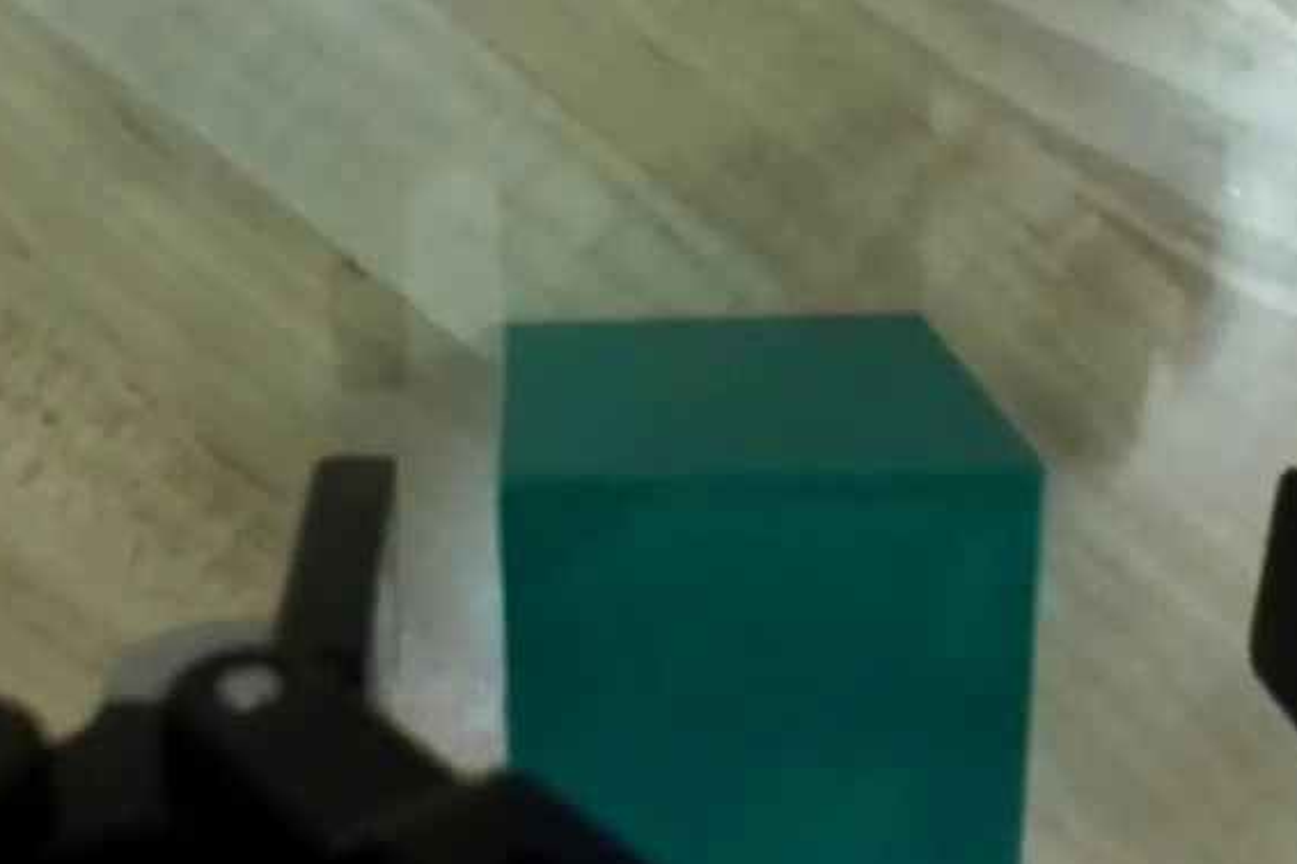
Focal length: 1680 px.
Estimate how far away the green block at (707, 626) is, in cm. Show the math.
Real span ≈ 4.2 cm
Edge pixels: (507, 631), (1032, 618)
Span in the image = √((1032 − 507)² + (631 − 618)²) = 525 px
Depth = focal length × real span ÷ span in the image = 1680 × 4.2 ÷ 525 = 13.4 cm
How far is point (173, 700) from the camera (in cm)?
11.2
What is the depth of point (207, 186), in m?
0.17
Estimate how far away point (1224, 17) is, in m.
0.17
